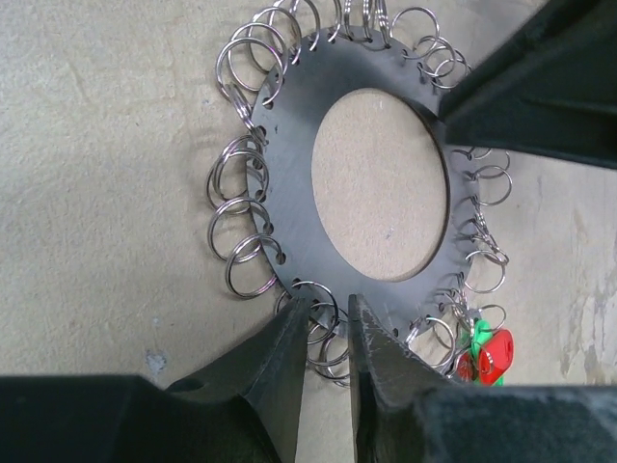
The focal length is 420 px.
the depth at the point at (73, 134)?
approximately 4.7 in

From this vantage point, how far off is the point at (278, 282)?
approximately 5.9 in

Estimate the camera's range to the point at (443, 57).
approximately 8.5 in

